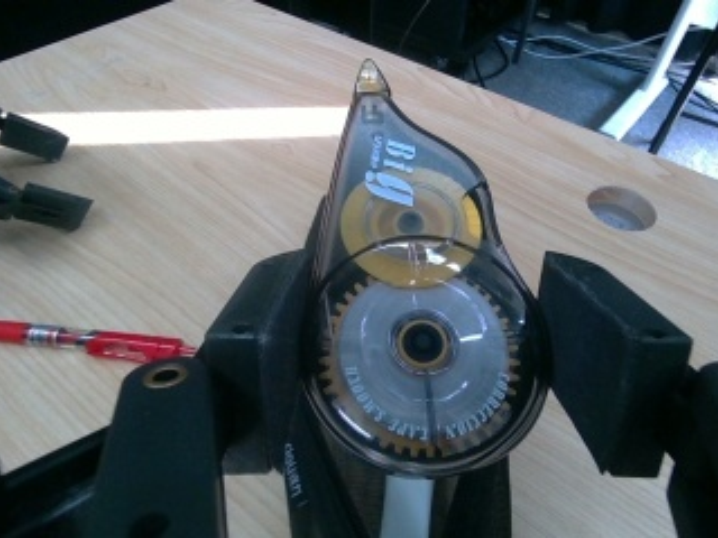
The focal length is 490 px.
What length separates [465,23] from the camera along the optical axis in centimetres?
153.9

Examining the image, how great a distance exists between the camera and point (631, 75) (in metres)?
1.722

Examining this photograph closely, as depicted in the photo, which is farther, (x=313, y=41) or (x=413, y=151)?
(x=313, y=41)

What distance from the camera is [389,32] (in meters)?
1.570

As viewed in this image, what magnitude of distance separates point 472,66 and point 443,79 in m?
1.392

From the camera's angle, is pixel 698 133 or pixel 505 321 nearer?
pixel 505 321

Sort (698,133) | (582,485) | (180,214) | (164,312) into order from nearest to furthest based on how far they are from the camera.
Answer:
(582,485)
(164,312)
(180,214)
(698,133)

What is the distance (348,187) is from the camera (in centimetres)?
9.9

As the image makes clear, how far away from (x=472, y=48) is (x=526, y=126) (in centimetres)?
139.0

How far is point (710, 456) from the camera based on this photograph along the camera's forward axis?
59 mm

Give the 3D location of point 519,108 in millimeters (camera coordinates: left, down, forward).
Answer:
(-148, -148, 443)

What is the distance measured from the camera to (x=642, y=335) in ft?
0.221

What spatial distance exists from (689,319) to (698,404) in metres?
0.275

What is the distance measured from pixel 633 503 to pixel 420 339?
0.664ft

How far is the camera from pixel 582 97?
1.615 metres

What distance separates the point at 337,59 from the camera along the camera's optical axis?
49.8cm

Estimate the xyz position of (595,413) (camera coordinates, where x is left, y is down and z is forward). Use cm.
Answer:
(-3.8, 2.3, 7.6)

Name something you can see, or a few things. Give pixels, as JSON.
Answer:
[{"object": "clear tape dispenser", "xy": [416, 326]}]
